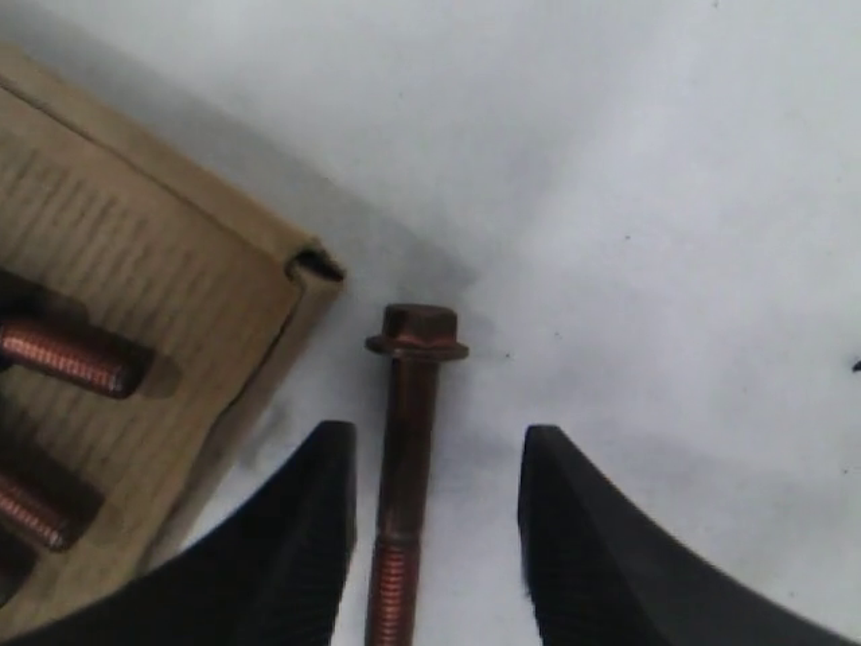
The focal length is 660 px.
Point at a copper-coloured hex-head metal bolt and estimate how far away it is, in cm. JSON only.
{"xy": [406, 458], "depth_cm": 13.2}
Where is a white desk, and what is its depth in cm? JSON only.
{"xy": [646, 202], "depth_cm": 14.0}
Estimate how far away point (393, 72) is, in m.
0.14
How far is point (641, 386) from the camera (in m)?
0.14
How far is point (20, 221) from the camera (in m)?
0.14
